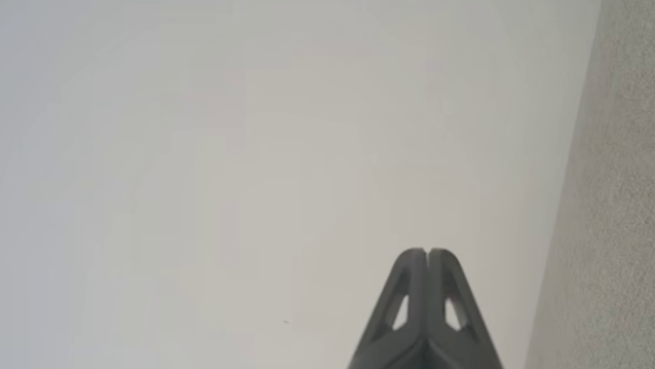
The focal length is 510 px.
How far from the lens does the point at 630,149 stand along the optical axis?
0.836ft

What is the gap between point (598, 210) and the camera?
0.307 meters

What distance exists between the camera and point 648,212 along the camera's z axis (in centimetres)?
23.3

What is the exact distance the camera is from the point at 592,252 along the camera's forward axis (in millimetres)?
313
